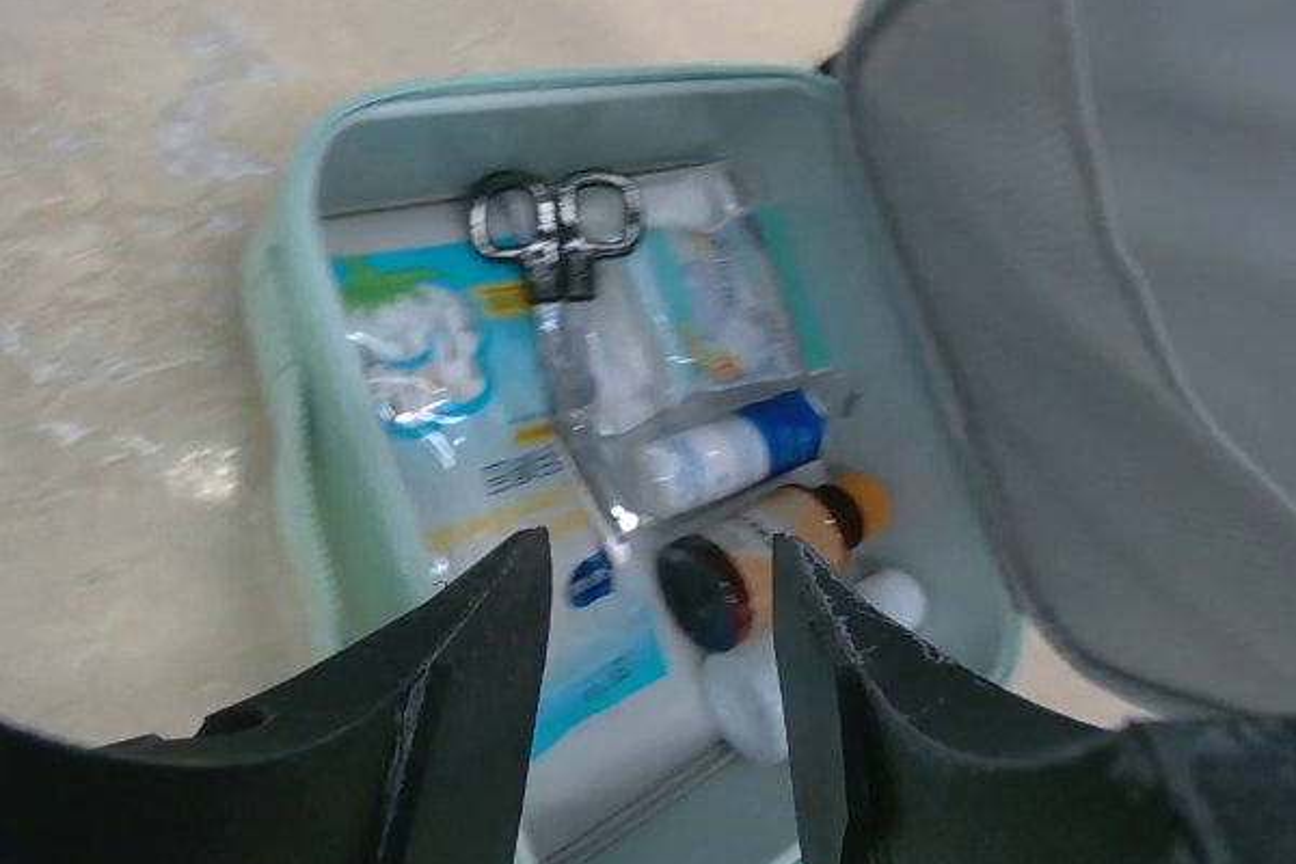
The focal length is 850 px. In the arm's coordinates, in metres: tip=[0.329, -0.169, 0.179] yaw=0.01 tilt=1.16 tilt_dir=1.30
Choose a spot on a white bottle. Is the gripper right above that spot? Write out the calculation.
White bottle: pixel (698, 467)
Where the gripper would land: (403, 578)
Gap right in the image ~ 0.099 m
Gap up in the image ~ 0.044 m
Image right, in the arm's axes = (cos(yaw), sin(yaw)) = (cos(0.01), sin(0.01)) = (1.000, 0.010)
Image up, in the arm's axes = (-sin(yaw), cos(yaw)) = (-0.010, 1.000)
Move = gap right * image right + gap up * image up = 0.099 * (1.000, 0.010) + 0.044 * (-0.010, 1.000) = (0.099, 0.045) m
New position = tip + move = (0.329, -0.169) + (0.099, 0.045) = (0.428, -0.124) m
Distance to move = sqrt(0.099**2 + 0.045**2) = 0.109 m
Lined up (within 0.02 m)? 0.109 >= 0.02, so no
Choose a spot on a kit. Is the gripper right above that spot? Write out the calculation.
Kit: pixel (670, 318)
Where the gripper would land: (403, 578)
Gap right in the image ~ 0.083 m
Gap up in the image ~ 0.099 m
Image right, in the arm's axes = (cos(yaw), sin(yaw)) = (cos(0.01), sin(0.01)) = (1.000, 0.010)
Image up, in the arm's axes = (-sin(yaw), cos(yaw)) = (-0.010, 1.000)
Move = gap right * image right + gap up * image up = 0.083 * (1.000, 0.010) + 0.099 * (-0.010, 1.000) = (0.082, 0.100) m
New position = tip + move = (0.329, -0.169) + (0.082, 0.100) = (0.411, -0.069) m
Distance to move = sqrt(0.082**2 + 0.100**2) = 0.129 m
Lined up (within 0.02 m)? 0.129 >= 0.02, so no
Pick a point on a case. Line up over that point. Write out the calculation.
Case: pixel (1076, 199)
Where the gripper would land: (403, 578)
Gap right in the image ~ 0.134 m
Gap up in the image ~ 0.105 m
Image right, in the arm's axes = (cos(yaw), sin(yaw)) = (cos(0.01), sin(0.01)) = (1.000, 0.010)
Image up, in the arm's axes = (-sin(yaw), cos(yaw)) = (-0.010, 1.000)
Move = gap right * image right + gap up * image up = 0.134 * (1.000, 0.010) + 0.105 * (-0.010, 1.000) = (0.133, 0.106) m
New position = tip + move = (0.329, -0.169) + (0.133, 0.106) = (0.462, -0.063) m
Distance to move = sqrt(0.133**2 + 0.106**2) = 0.170 m
Lined up before moving (within 0.02 m)? 0.170 >= 0.02, so no
